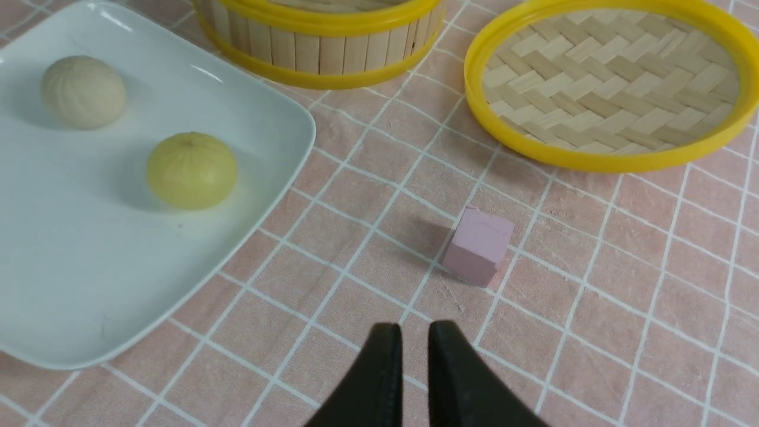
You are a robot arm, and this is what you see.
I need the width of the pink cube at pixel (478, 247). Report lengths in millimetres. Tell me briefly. roughly 35 mm
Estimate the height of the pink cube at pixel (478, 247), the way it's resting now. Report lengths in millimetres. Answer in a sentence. It's 35 mm tall.
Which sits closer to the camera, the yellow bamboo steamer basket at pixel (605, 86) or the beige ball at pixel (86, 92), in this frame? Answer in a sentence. The beige ball is closer.
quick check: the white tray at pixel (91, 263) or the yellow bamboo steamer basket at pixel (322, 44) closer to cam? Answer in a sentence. The white tray is the nearer one.
